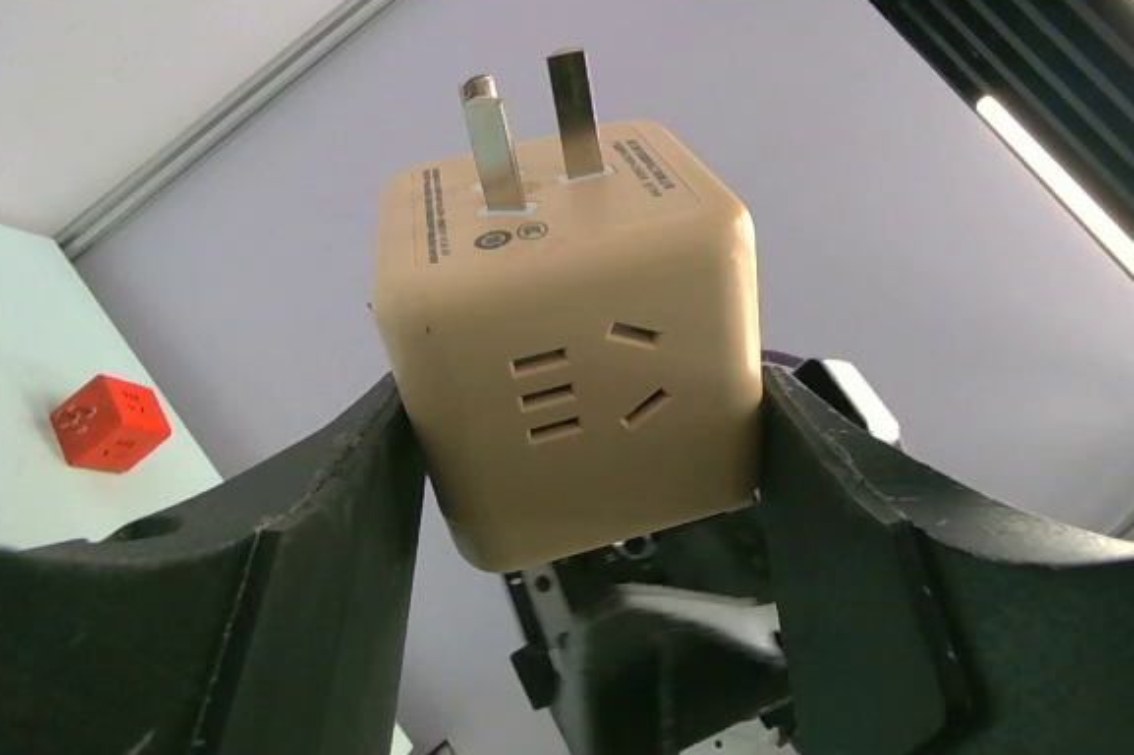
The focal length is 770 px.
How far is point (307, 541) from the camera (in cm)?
7.9
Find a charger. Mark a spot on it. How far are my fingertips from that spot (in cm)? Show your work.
Where the fingertips would meet: at (596, 384), depth: about 14.9 cm
Charger: at (567, 295), depth: about 10.9 cm
Forward = object depth - fingertip depth = 10.9 - 14.9 = -4.0 cm
Right of the fingertips: about -0.4 cm
Down from the fingertips: about -1.7 cm
Straight-line distance = sqrt(forward^2 + right^2 + down^2) = sqrt((-4.0)^2 + (-0.4)^2 + (-1.7)^2) = 4.4 cm
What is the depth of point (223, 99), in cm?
91.0
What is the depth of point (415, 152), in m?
0.92
